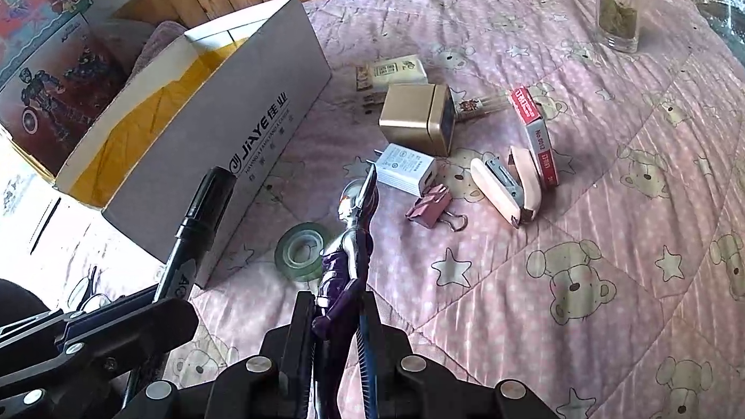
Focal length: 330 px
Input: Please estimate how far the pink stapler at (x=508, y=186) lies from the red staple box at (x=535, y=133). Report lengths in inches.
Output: 1.8 in
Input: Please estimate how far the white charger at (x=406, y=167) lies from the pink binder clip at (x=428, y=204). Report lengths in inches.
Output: 1.4 in
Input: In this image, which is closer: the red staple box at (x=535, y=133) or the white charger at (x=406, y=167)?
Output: the red staple box
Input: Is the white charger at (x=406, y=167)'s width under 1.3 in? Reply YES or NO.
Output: NO
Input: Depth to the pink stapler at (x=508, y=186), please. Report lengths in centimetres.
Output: 21.1 cm
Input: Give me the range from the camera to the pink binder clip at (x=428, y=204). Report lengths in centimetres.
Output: 23.4 cm
